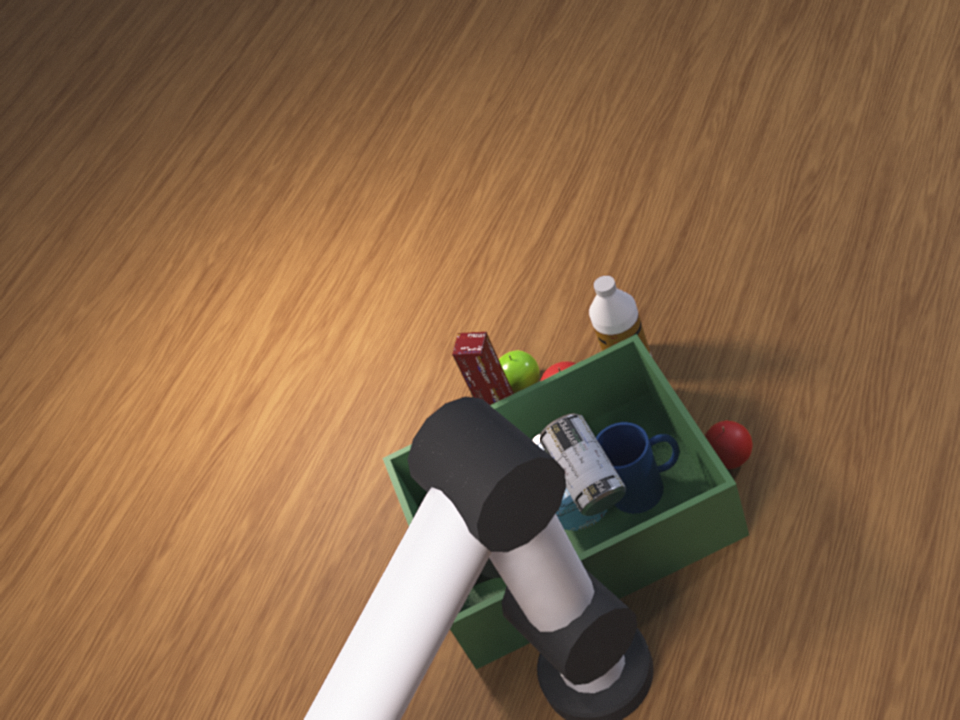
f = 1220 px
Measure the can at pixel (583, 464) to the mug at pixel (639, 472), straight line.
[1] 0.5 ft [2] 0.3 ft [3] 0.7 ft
2
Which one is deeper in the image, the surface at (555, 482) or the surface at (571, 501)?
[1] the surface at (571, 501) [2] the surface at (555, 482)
1
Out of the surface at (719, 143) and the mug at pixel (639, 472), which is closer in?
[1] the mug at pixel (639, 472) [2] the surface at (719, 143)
1
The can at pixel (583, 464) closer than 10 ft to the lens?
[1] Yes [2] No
1
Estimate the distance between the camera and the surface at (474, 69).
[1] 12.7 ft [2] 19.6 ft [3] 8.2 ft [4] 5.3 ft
3
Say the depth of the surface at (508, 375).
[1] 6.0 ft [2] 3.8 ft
1
